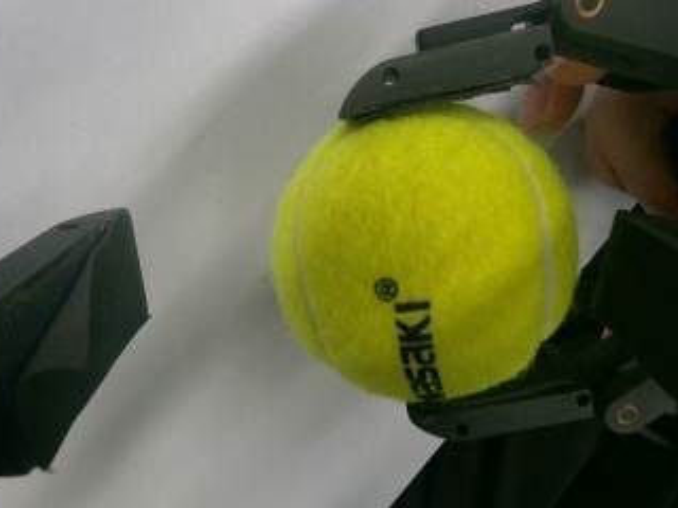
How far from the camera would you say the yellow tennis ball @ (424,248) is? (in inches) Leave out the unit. 3.3
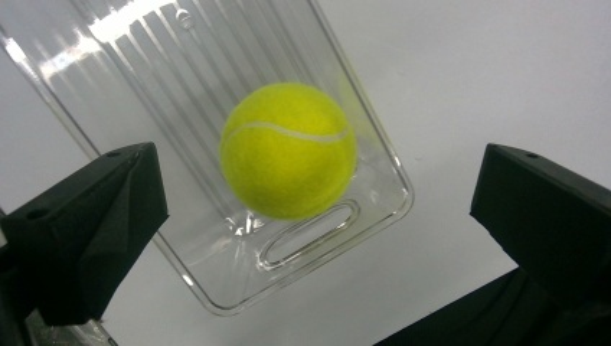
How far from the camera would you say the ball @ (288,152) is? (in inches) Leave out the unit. 5.0
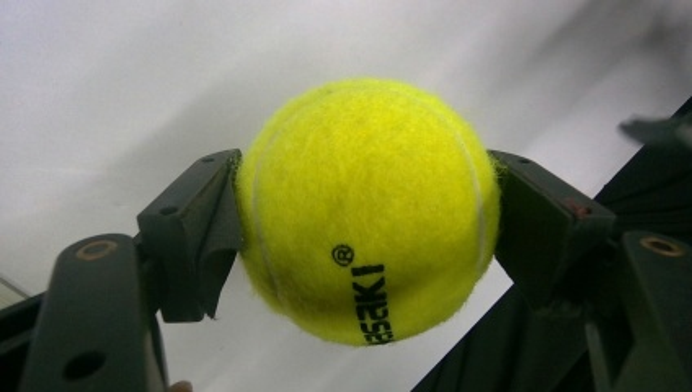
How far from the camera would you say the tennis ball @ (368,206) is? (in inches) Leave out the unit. 2.4
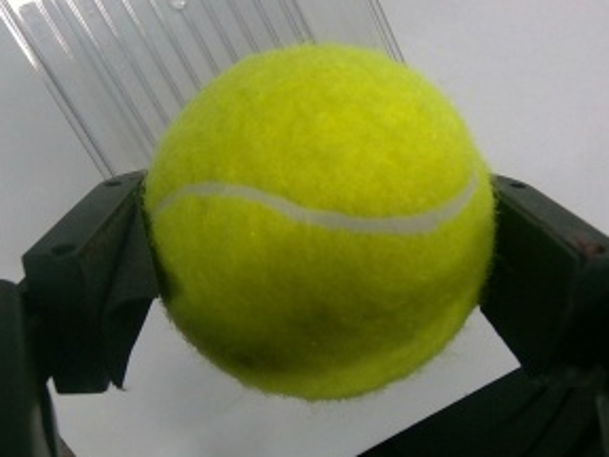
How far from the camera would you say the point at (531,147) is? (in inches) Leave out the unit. 9.6
